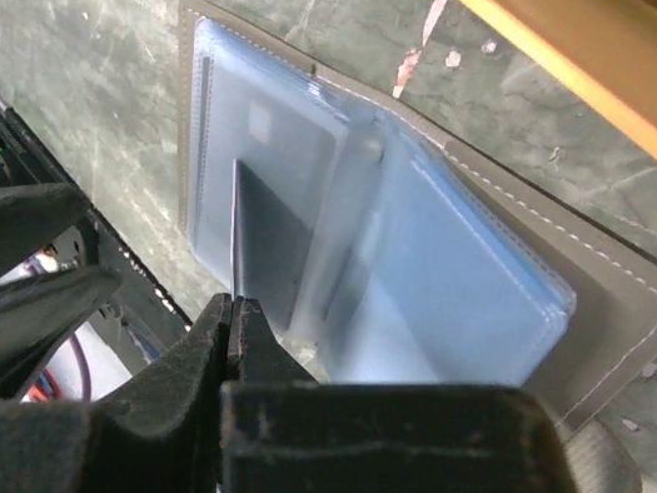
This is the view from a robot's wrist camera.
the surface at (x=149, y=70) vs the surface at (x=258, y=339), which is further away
That would be the surface at (x=149, y=70).
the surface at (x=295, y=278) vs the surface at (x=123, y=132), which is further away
That would be the surface at (x=123, y=132).
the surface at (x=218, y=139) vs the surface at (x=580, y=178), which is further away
That would be the surface at (x=218, y=139).
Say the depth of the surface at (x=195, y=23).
It's about 17.8 centimetres away.
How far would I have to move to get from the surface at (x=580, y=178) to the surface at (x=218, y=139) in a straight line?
The distance is about 10.5 centimetres.
